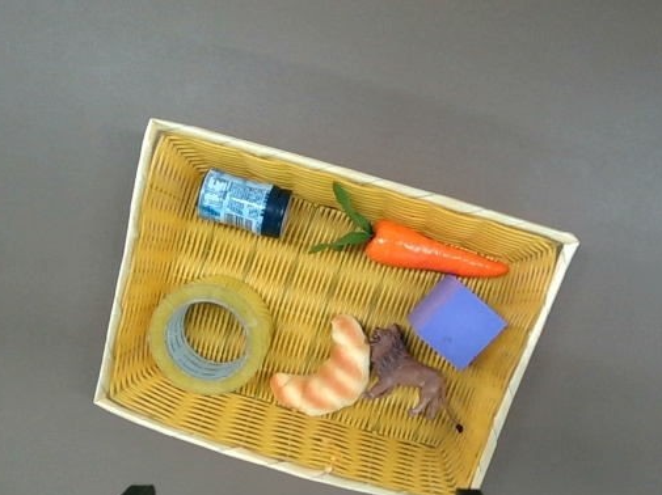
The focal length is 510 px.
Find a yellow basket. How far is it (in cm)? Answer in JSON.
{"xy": [371, 448], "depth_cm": 53.6}
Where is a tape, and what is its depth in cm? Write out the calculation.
Pixel: (202, 376)
Edges: (158, 363), (267, 309)
Size in the image = √((267 - 158)² + (363 - 309)²) = 122 px
Actual size ≈ 11.7 cm
Depth = focal length · actual size / size in the image = 510 · 11.7 / 122 = 48.9 cm
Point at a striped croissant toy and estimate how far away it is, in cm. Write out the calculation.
Pixel: (319, 393)
Edges: (294, 408), (366, 339)
Size in the image = √((366 - 294)² + (408 - 339)²) = 100 px
Actual size ≈ 10.2 cm
Depth = focal length · actual size / size in the image = 510 · 10.2 / 100 = 52.0 cm
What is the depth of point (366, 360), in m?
0.507
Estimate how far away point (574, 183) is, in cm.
49.5
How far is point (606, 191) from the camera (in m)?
0.496
